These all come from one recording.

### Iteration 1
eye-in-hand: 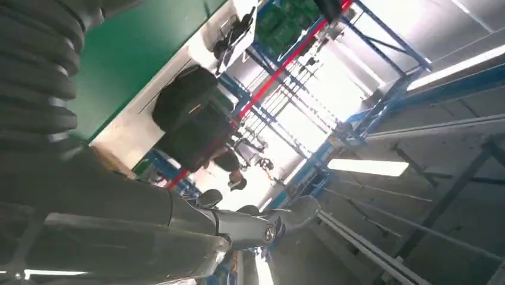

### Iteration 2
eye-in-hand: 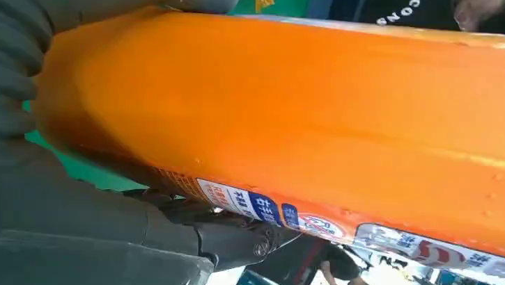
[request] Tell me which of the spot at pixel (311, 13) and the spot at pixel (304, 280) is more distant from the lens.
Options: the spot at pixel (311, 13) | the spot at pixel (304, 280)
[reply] the spot at pixel (304, 280)
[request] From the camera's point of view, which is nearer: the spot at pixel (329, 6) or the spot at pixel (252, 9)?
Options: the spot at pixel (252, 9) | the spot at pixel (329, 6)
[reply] the spot at pixel (252, 9)
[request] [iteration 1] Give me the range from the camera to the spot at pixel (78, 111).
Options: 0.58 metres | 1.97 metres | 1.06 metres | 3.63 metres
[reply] 0.58 metres
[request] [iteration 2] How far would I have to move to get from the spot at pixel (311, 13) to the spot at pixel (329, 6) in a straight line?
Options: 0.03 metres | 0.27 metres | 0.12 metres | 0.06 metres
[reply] 0.06 metres
